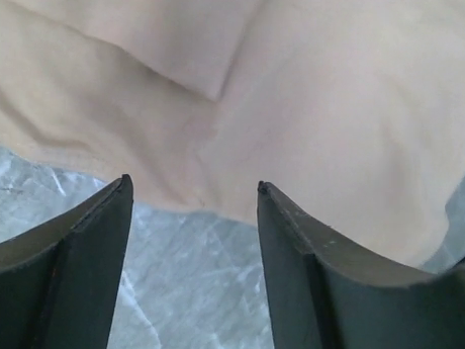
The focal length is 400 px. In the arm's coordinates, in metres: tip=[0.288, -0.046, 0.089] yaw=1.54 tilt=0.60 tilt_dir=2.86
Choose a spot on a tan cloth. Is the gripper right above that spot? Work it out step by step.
Tan cloth: at (356, 51)
Where the gripper would land: (177, 128)
Gap right in the image ≈ 0.106 m
Gap up in the image ≈ 0.044 m
Image right, in the arm's axes = (cos(yaw), sin(yaw)) = (cos(1.54), sin(1.54)) = (0.031, 1.000)
Image up, in the arm's axes = (-sin(yaw), cos(yaw)) = (-1.000, 0.031)
Move = gap right * image right + gap up * image up = 0.106 * (0.031, 1.000) + 0.044 * (-1.000, 0.031) = (-0.041, 0.107) m
Target = tip + move = (0.288, -0.046) + (-0.041, 0.107) = (0.247, 0.061) m
Distance to move = sqrt((-0.041)^2 + 0.107^2) = 0.115 m
Lined up (within 0.02 m)? 0.115 >= 0.02, so no
